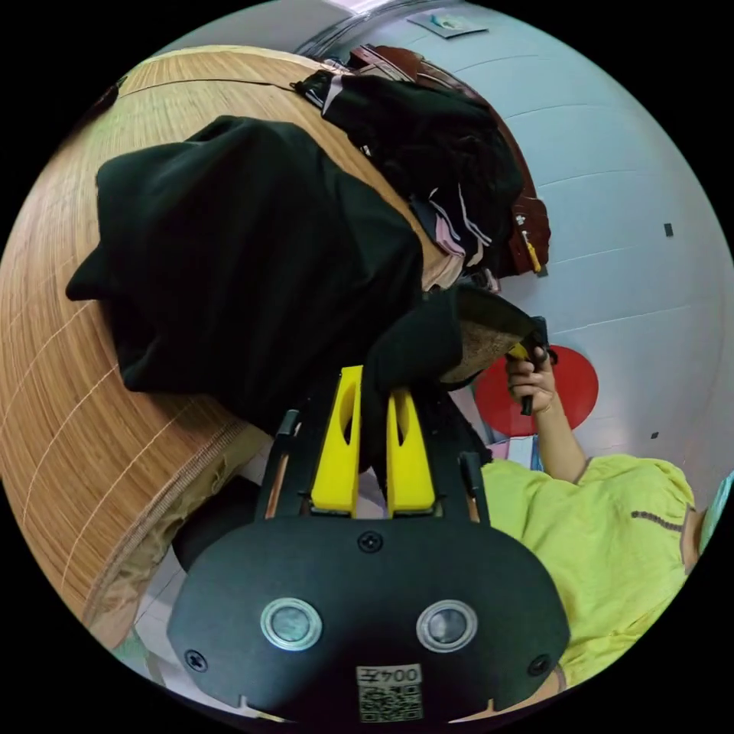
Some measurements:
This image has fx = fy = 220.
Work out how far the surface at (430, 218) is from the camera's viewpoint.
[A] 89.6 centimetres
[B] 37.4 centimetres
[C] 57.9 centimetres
[C]
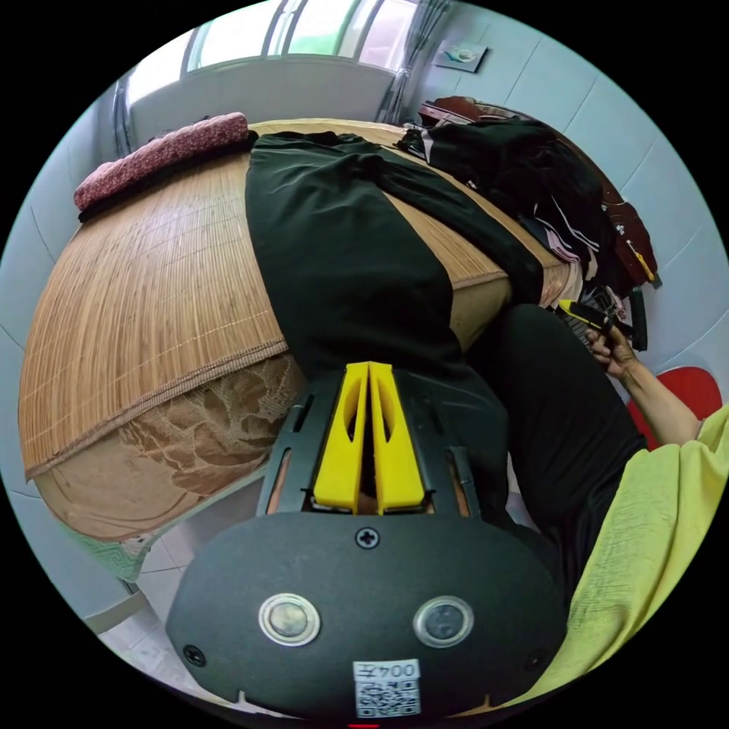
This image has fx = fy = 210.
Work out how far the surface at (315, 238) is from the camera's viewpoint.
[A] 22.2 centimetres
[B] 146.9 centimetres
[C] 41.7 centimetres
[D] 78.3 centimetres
[A]
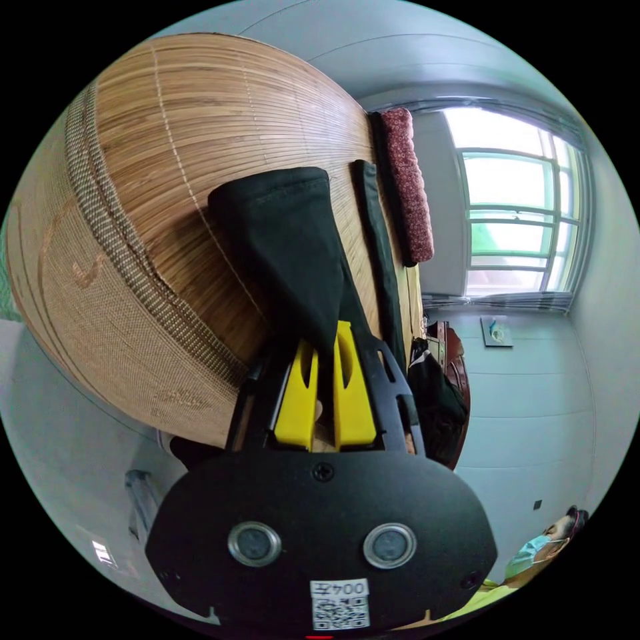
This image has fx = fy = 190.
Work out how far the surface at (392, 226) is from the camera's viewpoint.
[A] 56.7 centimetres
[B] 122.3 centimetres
[A]
